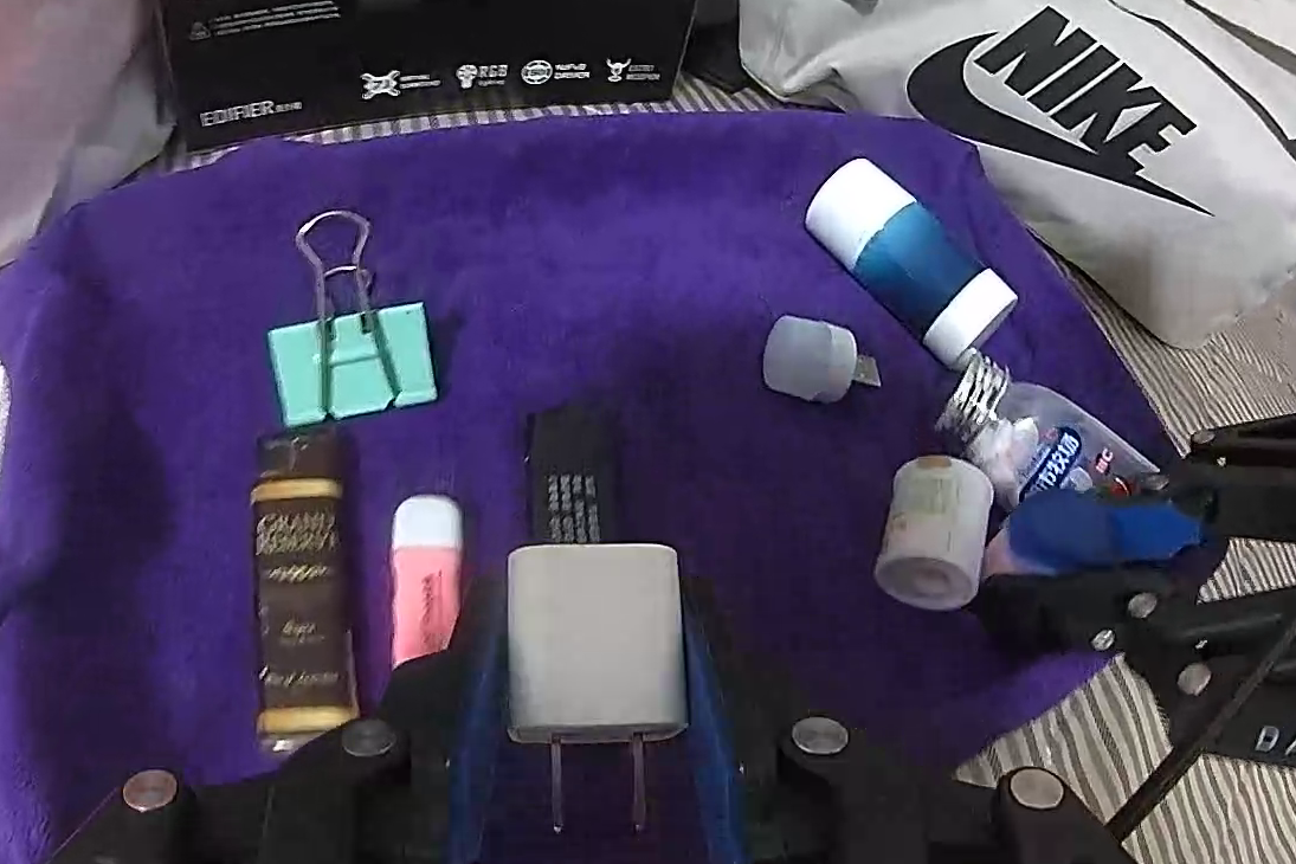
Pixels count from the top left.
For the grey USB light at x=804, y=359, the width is 0.9 in.
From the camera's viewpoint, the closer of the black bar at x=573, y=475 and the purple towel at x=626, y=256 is the black bar.
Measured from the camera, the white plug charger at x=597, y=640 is 4.0 in away.
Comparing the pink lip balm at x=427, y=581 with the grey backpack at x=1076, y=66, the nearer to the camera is the pink lip balm.
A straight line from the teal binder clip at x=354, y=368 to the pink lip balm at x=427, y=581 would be 2.4 in long.
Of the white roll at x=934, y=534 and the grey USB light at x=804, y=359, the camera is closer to the white roll.
